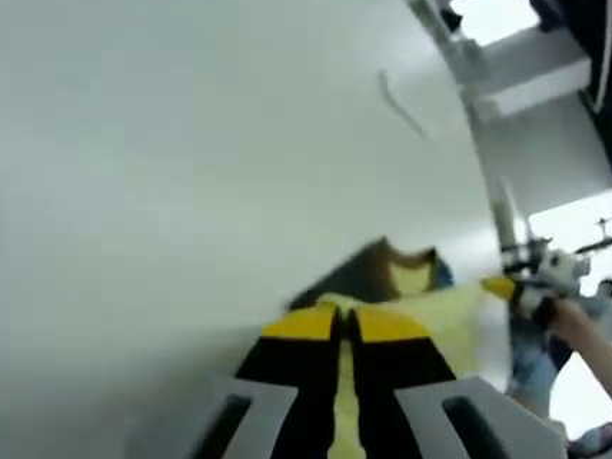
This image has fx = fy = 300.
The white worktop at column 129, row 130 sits 4.6 in from the camera.
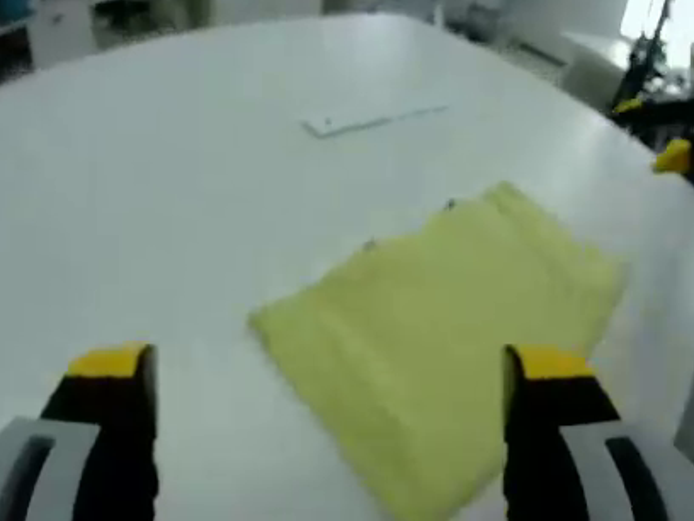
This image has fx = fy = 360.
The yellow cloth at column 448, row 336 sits 11.3 in from the camera.
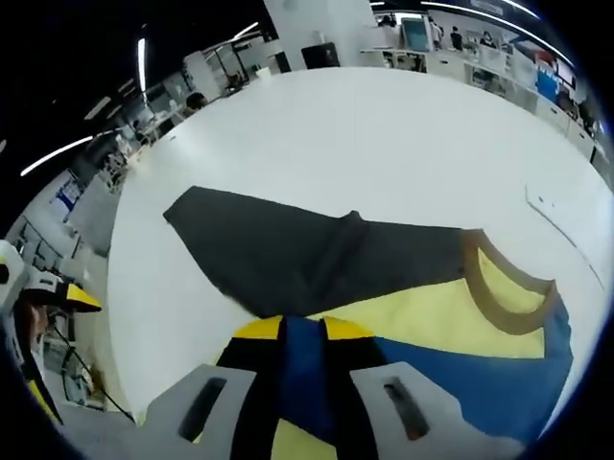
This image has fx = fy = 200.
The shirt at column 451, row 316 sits 4.5 in from the camera.
